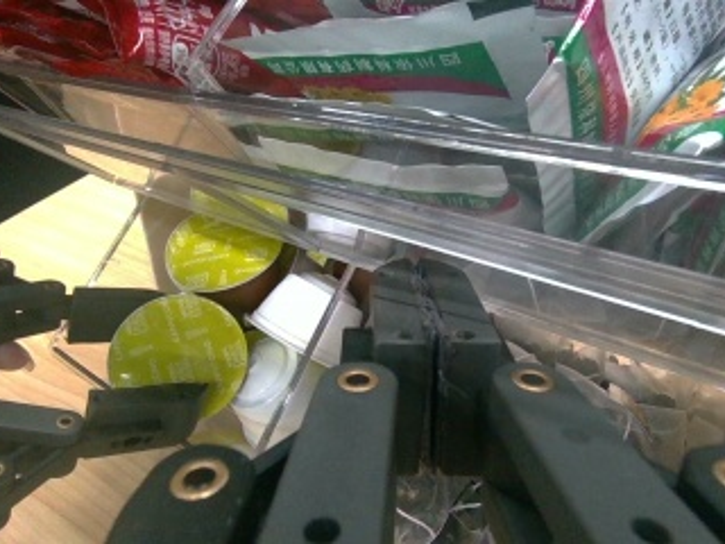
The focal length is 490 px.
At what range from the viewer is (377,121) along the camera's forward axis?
0.084 m

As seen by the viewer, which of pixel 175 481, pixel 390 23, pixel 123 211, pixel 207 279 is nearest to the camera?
pixel 175 481

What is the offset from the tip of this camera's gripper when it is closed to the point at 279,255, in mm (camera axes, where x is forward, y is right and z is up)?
(107, -48, 14)

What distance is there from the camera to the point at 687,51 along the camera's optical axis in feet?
0.346

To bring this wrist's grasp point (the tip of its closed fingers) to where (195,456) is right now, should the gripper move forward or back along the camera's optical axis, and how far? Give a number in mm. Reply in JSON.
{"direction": "back", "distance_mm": 54}

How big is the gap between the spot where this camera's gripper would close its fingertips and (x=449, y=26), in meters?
0.057

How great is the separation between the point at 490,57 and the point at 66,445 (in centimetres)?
15.8

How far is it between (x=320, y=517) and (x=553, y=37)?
89mm

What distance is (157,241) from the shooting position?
25.1cm

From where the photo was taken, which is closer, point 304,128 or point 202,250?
point 304,128

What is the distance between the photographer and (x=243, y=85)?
0.125 m

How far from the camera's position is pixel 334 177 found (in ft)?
0.377

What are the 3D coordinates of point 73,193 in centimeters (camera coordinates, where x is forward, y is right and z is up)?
(52.6, -30.6, 8.3)

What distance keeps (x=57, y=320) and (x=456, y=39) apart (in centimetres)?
18.7

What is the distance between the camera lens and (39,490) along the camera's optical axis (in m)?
0.265

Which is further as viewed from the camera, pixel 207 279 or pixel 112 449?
pixel 207 279

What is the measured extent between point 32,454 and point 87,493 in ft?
0.461

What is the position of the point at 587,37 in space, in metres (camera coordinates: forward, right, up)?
(0.081, 0.038, 0.039)

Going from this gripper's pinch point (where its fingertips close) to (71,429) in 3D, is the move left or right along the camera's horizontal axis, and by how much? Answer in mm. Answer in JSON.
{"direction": "left", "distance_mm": 99}

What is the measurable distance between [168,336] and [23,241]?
1.178ft

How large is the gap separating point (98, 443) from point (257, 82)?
4.93 inches

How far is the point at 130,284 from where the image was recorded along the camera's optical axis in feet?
0.819

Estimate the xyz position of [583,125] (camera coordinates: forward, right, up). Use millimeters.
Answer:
(92, 42, 28)

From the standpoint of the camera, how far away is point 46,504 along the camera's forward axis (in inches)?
10.18

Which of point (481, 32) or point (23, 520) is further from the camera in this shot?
point (23, 520)

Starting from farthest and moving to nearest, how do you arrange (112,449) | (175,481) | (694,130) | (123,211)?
(123,211) → (112,449) → (694,130) → (175,481)

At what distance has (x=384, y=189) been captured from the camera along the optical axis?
0.091 m
